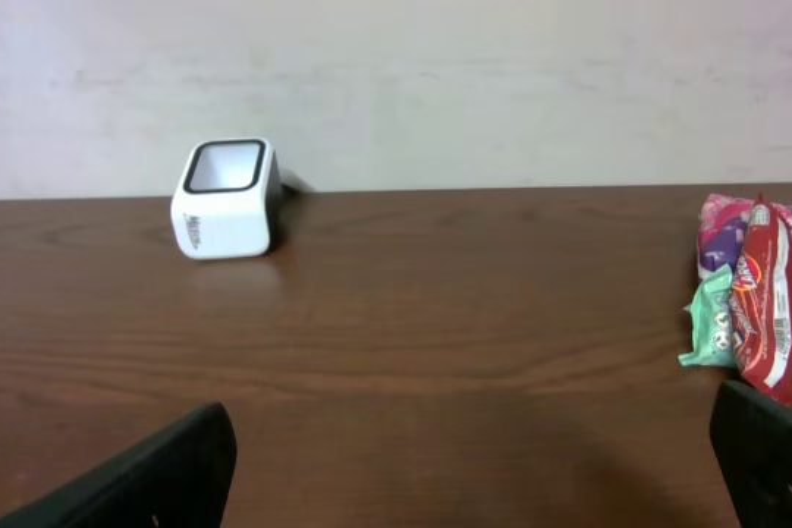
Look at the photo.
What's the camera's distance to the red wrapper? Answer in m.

0.305 meters

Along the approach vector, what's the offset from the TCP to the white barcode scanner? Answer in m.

0.356 meters

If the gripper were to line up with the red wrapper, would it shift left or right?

right

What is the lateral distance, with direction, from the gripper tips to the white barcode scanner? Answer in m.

left by 0.221 meters

